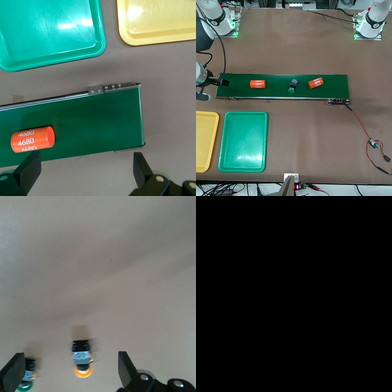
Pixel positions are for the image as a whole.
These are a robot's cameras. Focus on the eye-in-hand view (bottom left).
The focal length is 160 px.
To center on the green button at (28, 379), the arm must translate left.
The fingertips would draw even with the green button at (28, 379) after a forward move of 17.5 centimetres.
